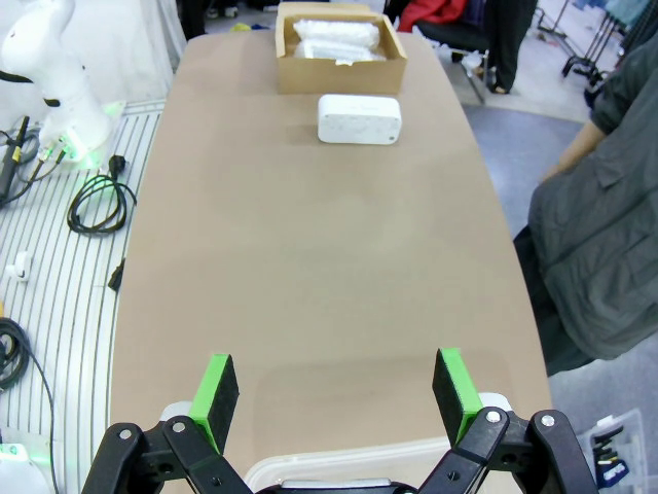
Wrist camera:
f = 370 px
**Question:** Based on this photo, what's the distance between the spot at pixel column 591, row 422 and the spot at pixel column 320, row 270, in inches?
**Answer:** 63.1 in

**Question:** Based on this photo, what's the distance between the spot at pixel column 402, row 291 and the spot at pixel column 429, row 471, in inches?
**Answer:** 9.5 in

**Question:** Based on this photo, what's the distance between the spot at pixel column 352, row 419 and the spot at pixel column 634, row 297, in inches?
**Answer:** 19.0 in

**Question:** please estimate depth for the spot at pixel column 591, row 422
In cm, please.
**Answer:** 127.9 cm

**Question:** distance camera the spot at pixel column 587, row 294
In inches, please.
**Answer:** 21.1 in

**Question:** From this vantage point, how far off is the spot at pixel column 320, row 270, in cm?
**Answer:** 51.2 cm

